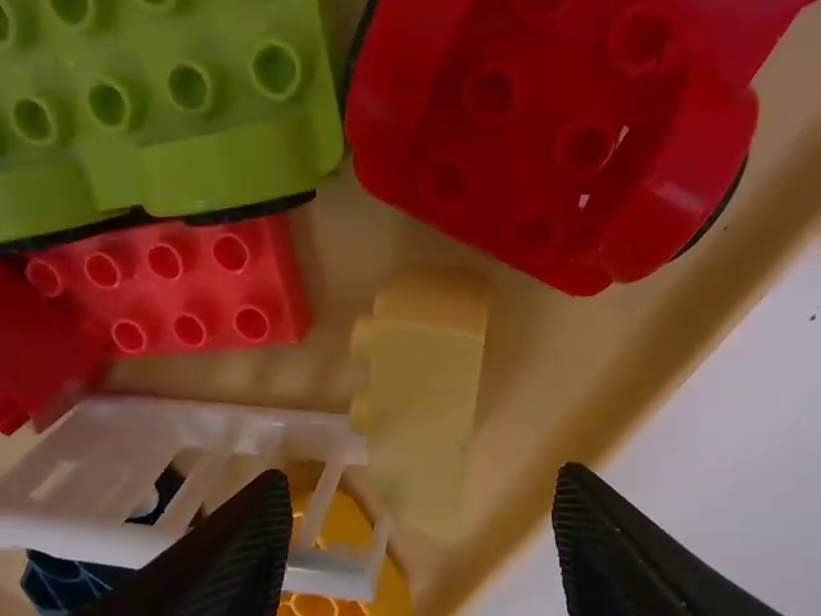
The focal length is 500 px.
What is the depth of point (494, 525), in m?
0.138
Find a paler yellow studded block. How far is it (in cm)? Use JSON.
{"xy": [420, 339], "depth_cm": 9.0}
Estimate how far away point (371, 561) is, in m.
0.111
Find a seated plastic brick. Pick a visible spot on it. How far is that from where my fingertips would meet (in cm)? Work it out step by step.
Where the fingertips would meet: at (424, 494), depth ~ 9.5 cm
Seated plastic brick: at (571, 137), depth ~ 7.6 cm
Forward = object depth - fingertip depth = 7.6 - 9.5 = -1.9 cm
Right of the fingertips ~ 2.2 cm
Down from the fingertips ~ -6.1 cm
Distance = sqrt(forward**2 + right**2 + down**2) = sqrt((-1.9)**2 + 2.2**2 + (-6.1)**2) = 6.8 cm
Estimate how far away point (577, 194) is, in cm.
8.0
